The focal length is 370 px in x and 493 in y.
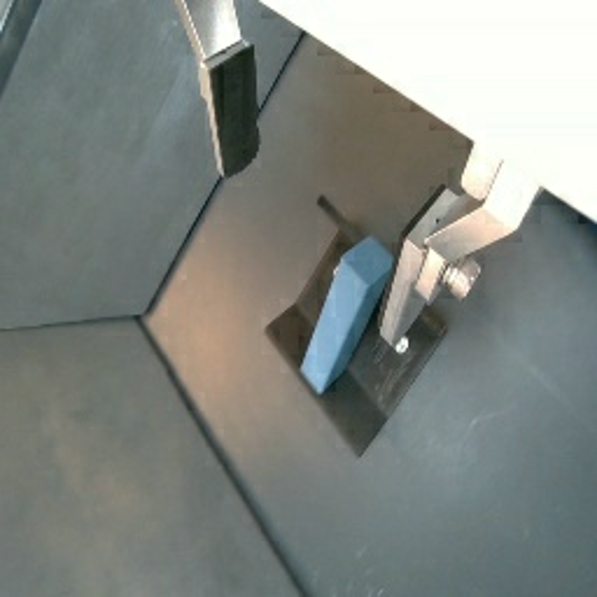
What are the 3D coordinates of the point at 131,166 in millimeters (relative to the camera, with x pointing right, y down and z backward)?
(-173, -107, -390)

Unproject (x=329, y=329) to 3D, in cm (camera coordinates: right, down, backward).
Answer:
(2.9, 1.8, -28.0)

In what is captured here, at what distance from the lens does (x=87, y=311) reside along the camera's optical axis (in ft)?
1.404

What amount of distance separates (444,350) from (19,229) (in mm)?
439

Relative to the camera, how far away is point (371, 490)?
0.327 metres

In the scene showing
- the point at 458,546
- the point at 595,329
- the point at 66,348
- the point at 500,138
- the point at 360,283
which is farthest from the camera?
the point at 66,348

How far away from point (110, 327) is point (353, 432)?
30.5cm

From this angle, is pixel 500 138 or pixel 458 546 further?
pixel 458 546

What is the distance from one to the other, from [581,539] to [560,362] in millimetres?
97

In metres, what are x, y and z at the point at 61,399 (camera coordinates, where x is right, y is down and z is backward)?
(-0.246, 0.081, -0.385)

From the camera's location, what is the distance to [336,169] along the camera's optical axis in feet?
1.189

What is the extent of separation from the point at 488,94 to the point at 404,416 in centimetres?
28.6

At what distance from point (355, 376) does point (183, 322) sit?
0.209 m

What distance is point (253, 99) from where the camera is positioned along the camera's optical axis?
0.502 ft

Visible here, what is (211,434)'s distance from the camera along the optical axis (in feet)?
1.307

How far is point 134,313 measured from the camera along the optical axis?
1.446ft

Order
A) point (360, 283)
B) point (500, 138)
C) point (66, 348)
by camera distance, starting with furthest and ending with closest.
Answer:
point (66, 348)
point (360, 283)
point (500, 138)

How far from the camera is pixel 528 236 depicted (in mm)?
293

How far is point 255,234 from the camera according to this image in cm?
39.4

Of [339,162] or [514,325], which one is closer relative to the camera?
[514,325]

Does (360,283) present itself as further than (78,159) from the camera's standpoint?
No

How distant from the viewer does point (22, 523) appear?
0.328 meters

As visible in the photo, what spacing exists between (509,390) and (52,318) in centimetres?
47.5
